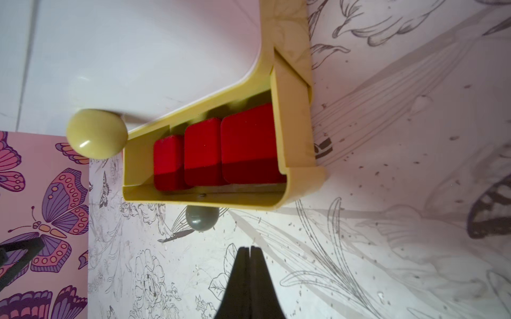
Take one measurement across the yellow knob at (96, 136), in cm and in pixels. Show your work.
Real size ≈ 2.7 cm
Edges: (92, 158), (101, 110)
Size in the image = √((101 - 92)² + (158 - 110)²) = 49 px
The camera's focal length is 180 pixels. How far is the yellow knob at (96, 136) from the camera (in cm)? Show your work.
Distance from the camera = focal length · real size / size in the image = 180 · 2.7 / 49 = 9.9 cm
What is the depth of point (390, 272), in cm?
10.8
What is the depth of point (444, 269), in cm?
9.5
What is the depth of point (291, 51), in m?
0.10
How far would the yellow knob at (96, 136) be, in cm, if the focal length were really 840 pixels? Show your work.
Distance from the camera = focal length · real size / size in the image = 840 · 2.7 / 49 = 46.3 cm
